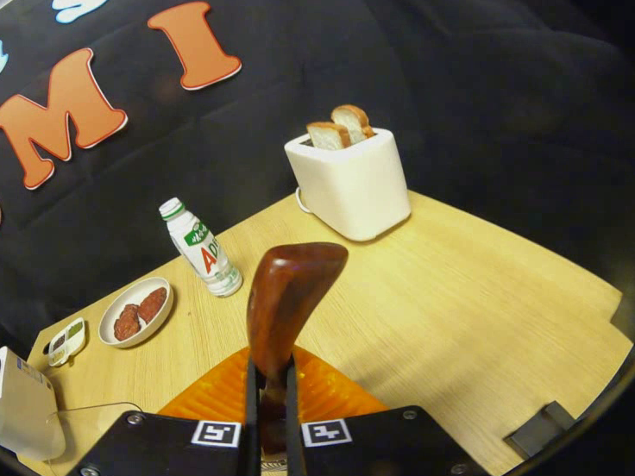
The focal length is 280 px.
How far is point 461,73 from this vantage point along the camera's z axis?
0.516 m

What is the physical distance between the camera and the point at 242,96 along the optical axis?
23.12 inches

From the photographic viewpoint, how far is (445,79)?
57.0 centimetres

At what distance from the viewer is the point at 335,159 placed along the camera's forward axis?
333mm

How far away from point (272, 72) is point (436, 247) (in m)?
0.605

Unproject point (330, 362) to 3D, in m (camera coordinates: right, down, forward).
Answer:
(0.019, 0.155, 0.277)

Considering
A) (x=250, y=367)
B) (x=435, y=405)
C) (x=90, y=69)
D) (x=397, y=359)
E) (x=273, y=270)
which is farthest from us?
(x=90, y=69)

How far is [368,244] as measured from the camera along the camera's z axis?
0.432m

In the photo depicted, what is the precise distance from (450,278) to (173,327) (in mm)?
434

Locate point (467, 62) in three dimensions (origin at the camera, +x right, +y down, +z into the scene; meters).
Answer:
(0.404, -0.470, 0.473)

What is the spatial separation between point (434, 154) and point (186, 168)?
73.9 centimetres

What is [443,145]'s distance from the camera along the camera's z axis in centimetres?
73.7

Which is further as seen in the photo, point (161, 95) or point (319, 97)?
point (319, 97)

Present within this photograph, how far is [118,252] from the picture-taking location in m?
0.627

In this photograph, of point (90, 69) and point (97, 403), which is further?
point (90, 69)

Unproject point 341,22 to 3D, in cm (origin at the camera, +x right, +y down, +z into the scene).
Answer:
(11.2, -69.6, 56.6)

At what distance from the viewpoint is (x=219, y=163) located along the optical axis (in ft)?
2.121

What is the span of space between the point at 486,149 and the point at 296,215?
21.83 inches

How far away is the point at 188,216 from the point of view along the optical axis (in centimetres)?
36.9

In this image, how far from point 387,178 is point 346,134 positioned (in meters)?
0.088

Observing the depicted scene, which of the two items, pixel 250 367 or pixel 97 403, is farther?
pixel 97 403

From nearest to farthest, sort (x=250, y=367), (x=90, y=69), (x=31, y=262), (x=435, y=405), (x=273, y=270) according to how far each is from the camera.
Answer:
(x=273, y=270)
(x=250, y=367)
(x=435, y=405)
(x=90, y=69)
(x=31, y=262)

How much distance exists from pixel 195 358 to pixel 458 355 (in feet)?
1.104
